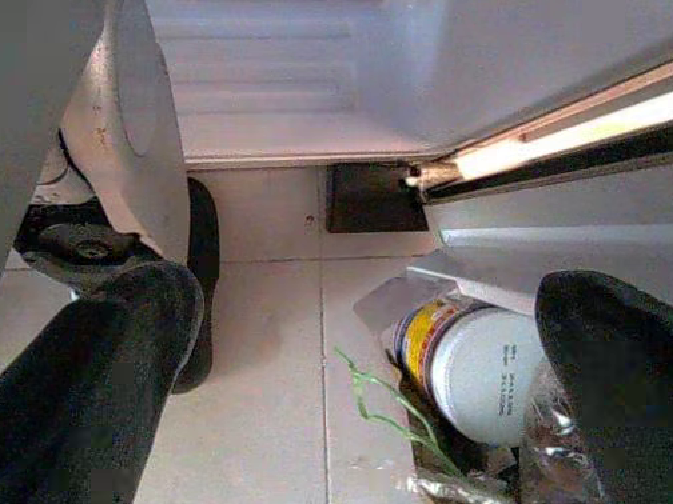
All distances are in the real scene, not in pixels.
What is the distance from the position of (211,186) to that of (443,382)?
33.3 cm

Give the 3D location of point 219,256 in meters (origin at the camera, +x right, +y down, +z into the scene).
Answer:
(-0.135, 0.005, 0.622)

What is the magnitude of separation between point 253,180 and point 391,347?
9.88 inches

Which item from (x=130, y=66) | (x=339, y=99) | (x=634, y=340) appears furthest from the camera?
(x=339, y=99)

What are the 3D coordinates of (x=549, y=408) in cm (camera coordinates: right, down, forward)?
(21.1, 15.5, 54.7)

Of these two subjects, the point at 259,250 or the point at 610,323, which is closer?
the point at 610,323

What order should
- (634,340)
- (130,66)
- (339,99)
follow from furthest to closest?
(339,99), (130,66), (634,340)

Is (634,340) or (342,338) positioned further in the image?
(342,338)

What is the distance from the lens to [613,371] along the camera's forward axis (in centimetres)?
8.2

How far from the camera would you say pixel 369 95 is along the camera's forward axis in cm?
55.7

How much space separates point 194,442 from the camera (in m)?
0.594

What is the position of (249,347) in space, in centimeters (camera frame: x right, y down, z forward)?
(-9.8, 10.6, 61.0)

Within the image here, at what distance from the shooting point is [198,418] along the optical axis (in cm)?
59.8

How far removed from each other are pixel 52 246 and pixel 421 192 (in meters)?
0.476

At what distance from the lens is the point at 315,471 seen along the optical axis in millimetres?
605

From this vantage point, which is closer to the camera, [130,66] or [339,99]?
[130,66]

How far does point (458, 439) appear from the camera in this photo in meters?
0.595

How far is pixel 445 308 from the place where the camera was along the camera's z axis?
0.621 meters

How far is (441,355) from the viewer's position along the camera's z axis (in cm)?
58.3

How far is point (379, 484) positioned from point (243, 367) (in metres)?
0.199

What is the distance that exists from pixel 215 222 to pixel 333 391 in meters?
0.231

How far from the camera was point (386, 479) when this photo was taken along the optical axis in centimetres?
61.0

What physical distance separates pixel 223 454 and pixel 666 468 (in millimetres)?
582
